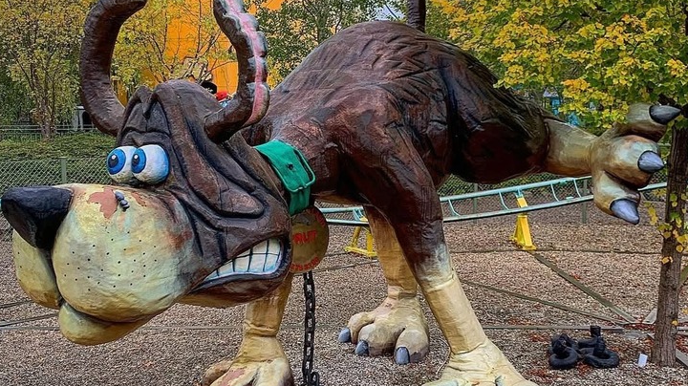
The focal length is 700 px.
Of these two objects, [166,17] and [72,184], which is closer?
[72,184]

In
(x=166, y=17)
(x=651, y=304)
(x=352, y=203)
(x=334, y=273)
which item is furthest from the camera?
(x=166, y=17)

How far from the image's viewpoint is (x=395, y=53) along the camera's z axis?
343 centimetres

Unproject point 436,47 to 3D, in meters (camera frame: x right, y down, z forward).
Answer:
(0.48, -0.75, 3.61)

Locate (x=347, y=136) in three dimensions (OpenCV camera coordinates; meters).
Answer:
(0.01, -0.25, 3.04)

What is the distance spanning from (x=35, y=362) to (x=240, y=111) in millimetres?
2953

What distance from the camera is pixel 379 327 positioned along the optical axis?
4.29 metres

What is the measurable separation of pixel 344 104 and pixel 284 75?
28.4ft

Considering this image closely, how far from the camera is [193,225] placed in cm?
224

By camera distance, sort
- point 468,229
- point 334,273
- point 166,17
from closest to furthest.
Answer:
point 334,273, point 468,229, point 166,17

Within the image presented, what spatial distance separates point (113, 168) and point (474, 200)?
8.87 m

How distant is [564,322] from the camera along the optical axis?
490 cm

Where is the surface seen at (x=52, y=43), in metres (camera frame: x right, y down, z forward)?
(-6.01, -3.08, 14.45)

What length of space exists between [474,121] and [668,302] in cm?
159

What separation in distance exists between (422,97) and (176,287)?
5.40 feet

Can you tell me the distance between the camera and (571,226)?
10145 mm

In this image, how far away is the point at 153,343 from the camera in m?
4.70

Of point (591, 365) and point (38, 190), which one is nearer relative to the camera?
point (38, 190)

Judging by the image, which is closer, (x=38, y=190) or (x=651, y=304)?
(x=38, y=190)

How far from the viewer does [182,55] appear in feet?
48.3

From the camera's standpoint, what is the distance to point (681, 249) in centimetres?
378

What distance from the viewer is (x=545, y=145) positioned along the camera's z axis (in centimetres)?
378

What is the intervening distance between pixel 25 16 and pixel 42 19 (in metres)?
0.39
